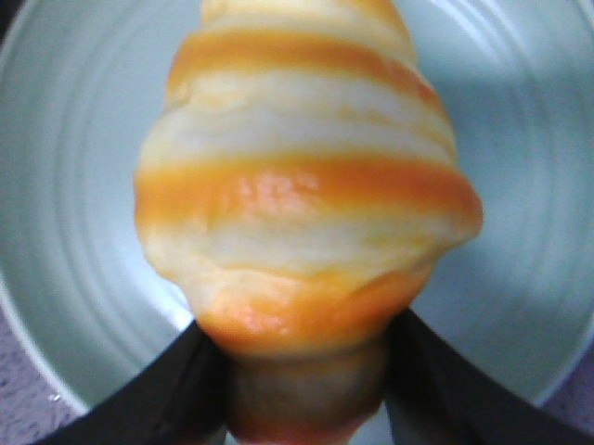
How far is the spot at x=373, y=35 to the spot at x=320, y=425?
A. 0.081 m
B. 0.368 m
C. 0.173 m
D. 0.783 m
A. 0.081 m
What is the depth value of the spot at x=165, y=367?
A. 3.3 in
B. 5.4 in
A. 3.3 in
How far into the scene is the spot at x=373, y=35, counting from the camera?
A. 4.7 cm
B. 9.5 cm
B. 9.5 cm
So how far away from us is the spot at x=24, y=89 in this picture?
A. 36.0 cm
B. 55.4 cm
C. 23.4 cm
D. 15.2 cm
D. 15.2 cm
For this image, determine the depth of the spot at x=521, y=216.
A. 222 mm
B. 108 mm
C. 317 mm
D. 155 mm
D. 155 mm
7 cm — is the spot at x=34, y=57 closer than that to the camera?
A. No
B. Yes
A. No
